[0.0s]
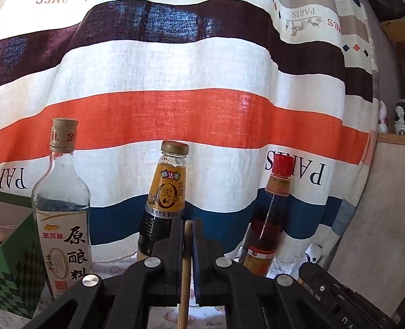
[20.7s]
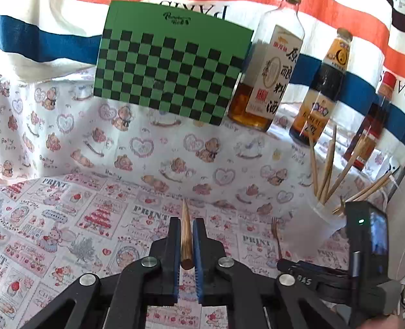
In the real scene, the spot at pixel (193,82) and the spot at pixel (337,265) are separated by 42.1 centimetres, point to point.
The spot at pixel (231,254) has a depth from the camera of 26.1 centimetres.
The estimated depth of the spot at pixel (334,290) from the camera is 12.1 centimetres.
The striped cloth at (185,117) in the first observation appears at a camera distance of 24.0 centimetres.
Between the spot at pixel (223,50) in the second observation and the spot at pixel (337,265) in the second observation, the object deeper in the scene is the spot at pixel (337,265) in the second observation.
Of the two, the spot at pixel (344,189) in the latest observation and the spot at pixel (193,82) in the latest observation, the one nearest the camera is the spot at pixel (193,82) in the latest observation.
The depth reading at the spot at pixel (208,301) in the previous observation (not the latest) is 6.7 centimetres.
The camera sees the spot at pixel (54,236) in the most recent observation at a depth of 18.2 centimetres.
